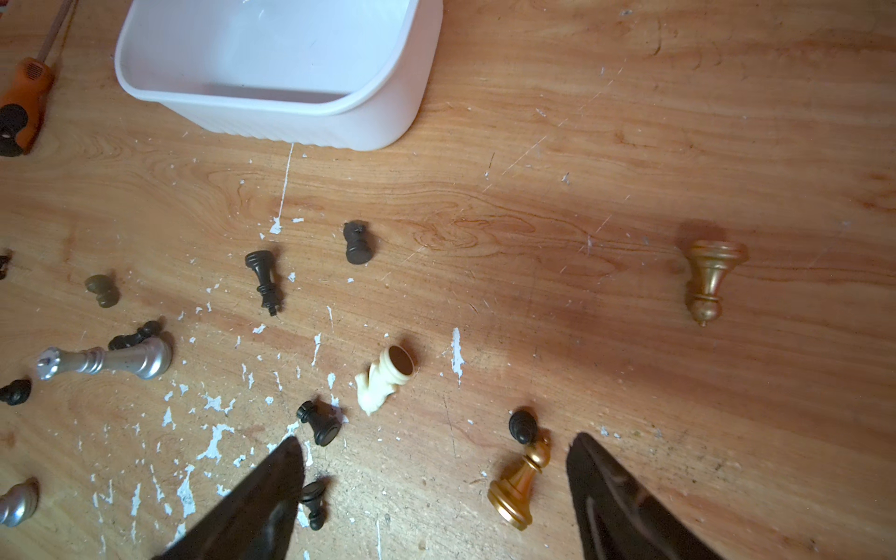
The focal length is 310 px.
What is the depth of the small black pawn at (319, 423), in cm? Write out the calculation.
True size: about 3.0 cm
Opposite edges: (301, 405), (334, 438)
Size in the image = sqrt((334 - 301)^2 + (438 - 405)^2) = 47 px
Depth = focal length * true size / size in the image = 310 * 3.0 / 47 = 19.8 cm
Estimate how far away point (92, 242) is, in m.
0.310
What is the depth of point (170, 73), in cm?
27.7
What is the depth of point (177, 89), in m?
0.281
